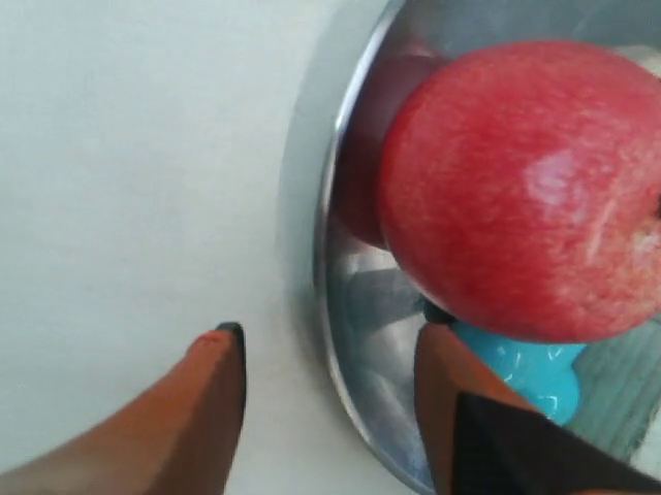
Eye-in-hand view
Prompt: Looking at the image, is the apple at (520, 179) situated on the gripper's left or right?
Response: The answer is right.

